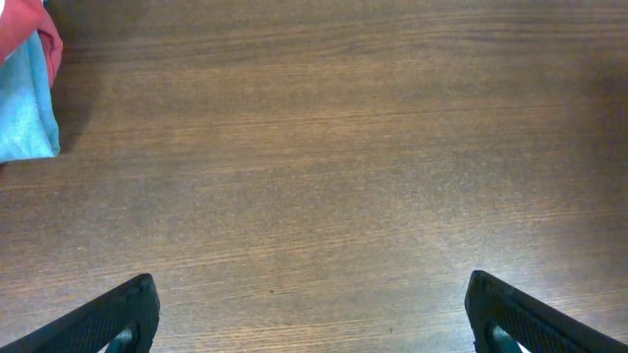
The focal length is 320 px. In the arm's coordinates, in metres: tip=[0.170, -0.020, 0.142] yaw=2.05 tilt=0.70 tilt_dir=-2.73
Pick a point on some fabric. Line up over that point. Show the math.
Fabric: at (29, 128)
Where the gripper would land: (300, 270)
Error right in the image ≈ -0.195 m
Error up in the image ≈ 0.096 m
Image right, in the arm's axes = (cos(yaw), sin(yaw)) = (cos(2.05), sin(2.05)) = (-0.461, 0.887)
Image up, in the arm's axes = (-sin(yaw), cos(yaw)) = (-0.887, -0.461)
Move = error right × image right + error up × image up = -0.195 × (-0.461, 0.887) + 0.096 × (-0.887, -0.461) = (0.005, -0.217) m
New position = tip + move = (0.170, -0.020) + (0.005, -0.217) = (0.175, -0.237) m
Length of the move = √(0.005² + (-0.217)²) = 0.217 m
Lined up before moving (within 0.02 m)? 0.217 ≥ 0.02, so no
